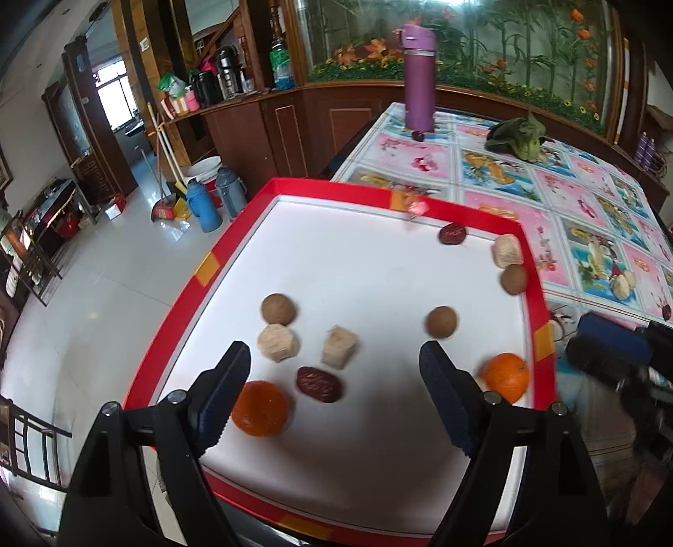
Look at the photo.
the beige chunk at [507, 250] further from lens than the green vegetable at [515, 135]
No
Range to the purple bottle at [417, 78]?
Approx. 34.7 centimetres
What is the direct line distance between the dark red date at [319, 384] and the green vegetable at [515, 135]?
Approx. 47.1 centimetres
